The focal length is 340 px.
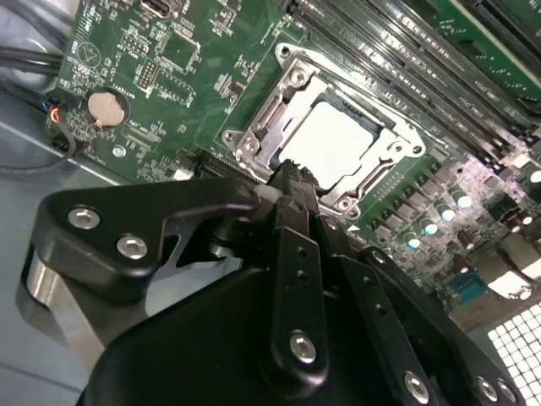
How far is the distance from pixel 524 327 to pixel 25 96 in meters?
0.34

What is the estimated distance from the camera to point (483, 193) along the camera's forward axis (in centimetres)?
20.8

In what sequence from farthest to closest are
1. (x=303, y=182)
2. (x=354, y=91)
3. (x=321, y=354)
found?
(x=354, y=91)
(x=303, y=182)
(x=321, y=354)

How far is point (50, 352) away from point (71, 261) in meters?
0.09

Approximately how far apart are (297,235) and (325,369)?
44mm

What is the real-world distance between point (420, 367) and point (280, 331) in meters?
0.03

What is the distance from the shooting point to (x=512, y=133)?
0.18m

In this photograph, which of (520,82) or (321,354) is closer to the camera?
(321,354)

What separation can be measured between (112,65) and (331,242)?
0.493 feet

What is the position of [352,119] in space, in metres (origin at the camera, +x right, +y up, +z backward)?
(0.044, 0.044, -0.178)

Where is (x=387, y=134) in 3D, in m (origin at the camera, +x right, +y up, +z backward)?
(0.065, 0.037, -0.184)

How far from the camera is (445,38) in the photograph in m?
0.16

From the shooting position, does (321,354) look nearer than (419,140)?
Yes

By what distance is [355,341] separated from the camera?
7.8cm

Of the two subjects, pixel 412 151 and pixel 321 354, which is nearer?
pixel 321 354

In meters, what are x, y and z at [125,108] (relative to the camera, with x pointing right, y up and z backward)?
(-0.080, 0.052, -0.187)

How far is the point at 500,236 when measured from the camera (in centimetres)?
22.5

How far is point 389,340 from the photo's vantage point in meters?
0.07

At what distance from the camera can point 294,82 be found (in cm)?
17.0

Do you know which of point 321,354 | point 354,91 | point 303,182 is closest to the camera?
point 321,354

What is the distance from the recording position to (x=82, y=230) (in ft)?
0.22

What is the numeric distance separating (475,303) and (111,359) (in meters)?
0.26

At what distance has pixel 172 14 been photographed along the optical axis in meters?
0.16
